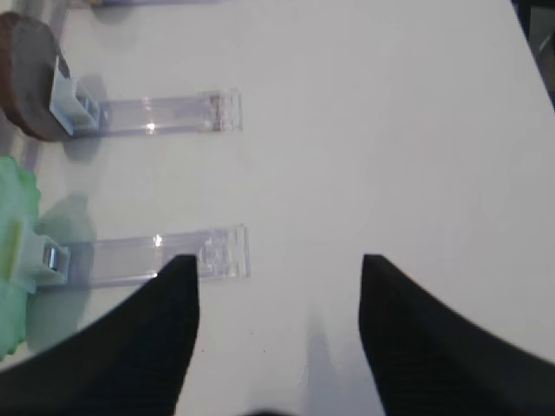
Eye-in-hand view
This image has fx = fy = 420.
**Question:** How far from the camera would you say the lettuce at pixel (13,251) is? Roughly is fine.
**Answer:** The camera is 267 mm from the lettuce at pixel (13,251).

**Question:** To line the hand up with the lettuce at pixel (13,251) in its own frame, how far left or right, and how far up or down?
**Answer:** In the end effector's frame, pointing the fingers straight at the lettuce at pixel (13,251) calls for a shift of 165 mm left and 63 mm down.

